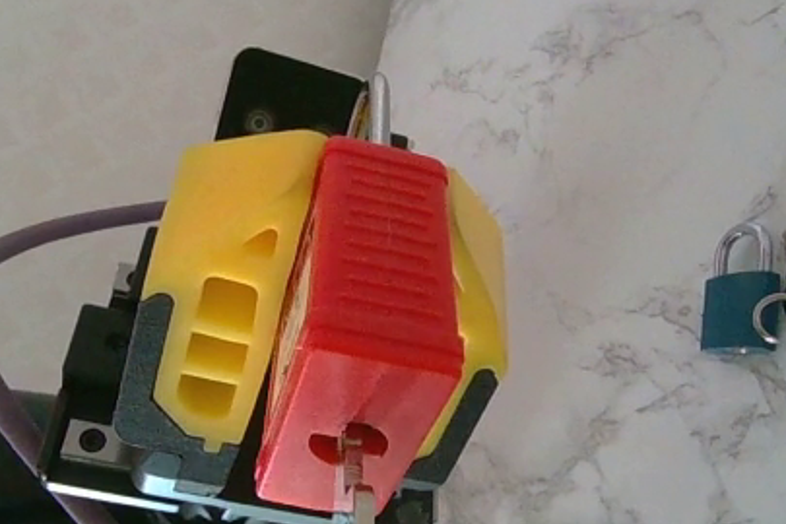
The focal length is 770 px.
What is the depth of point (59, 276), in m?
0.685
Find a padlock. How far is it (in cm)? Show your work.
Location: (732, 294)
Edge pixels: (705, 285), (778, 291)
Apparent size = sqrt((778 - 705)^2 + (291 - 285)^2) = 73 px
Real size ≈ 2.3 cm
Distance from the camera = focal length * real size / apparent size = 770 * 2.3 / 73 = 24.3 cm
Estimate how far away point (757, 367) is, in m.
0.238
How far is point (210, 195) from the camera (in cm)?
13.3
